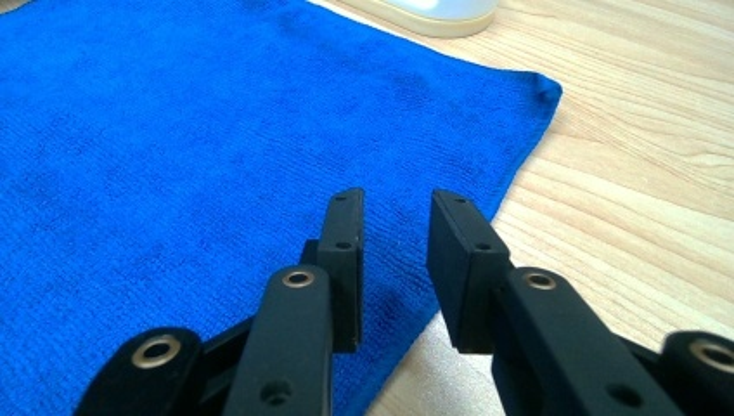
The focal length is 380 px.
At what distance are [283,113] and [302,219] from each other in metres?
0.060

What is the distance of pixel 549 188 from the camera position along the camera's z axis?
0.155 m

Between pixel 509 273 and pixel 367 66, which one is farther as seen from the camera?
pixel 367 66

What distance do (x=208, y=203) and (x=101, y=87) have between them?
0.098 metres

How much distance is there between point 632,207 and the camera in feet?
0.492

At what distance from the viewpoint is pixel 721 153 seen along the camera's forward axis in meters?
0.168

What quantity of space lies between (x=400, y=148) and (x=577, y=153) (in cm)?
7.9

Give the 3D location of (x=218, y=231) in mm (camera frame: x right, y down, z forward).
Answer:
(-55, 8, 140)

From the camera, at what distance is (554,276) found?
72 mm

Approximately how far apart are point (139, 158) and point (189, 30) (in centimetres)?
9.9

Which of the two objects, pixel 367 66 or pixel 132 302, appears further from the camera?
pixel 367 66

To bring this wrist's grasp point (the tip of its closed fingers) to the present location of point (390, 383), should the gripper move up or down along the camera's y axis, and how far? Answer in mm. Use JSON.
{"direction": "down", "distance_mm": 45}

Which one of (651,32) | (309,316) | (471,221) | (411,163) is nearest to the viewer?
(309,316)

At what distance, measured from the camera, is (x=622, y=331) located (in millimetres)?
121

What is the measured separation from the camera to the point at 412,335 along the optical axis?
0.120m

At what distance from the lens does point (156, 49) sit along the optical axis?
0.668ft

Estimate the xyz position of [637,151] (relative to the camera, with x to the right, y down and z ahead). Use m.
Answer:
(0.122, -0.026, 0.167)

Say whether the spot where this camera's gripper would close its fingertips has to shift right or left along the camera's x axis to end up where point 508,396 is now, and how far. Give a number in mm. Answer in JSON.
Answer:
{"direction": "right", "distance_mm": 17}

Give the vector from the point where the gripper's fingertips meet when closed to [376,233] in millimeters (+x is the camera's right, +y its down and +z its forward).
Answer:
(-5, 1, 28)

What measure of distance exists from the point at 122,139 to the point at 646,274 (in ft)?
0.714

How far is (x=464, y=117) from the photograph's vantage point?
0.174 m

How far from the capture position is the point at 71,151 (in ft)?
0.526

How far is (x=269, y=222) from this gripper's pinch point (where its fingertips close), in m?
0.055

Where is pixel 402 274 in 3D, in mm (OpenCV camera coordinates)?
(13, 23, 131)

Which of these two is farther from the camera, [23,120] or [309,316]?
[23,120]

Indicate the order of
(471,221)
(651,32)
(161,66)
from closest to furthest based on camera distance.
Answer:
(471,221)
(161,66)
(651,32)
